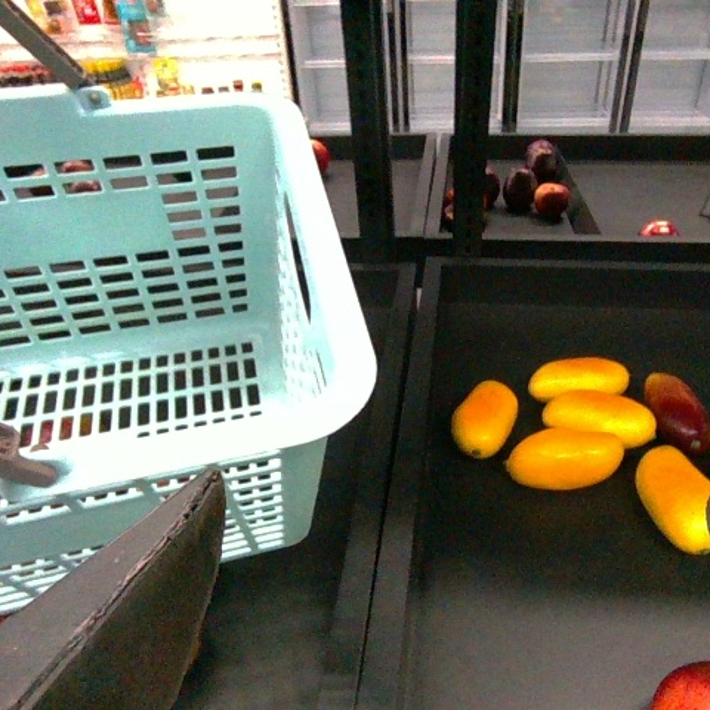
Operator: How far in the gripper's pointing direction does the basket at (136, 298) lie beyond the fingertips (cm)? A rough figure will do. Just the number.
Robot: 34
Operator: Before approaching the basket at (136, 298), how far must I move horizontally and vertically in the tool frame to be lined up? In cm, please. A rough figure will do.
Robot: 23 left, then 11 down
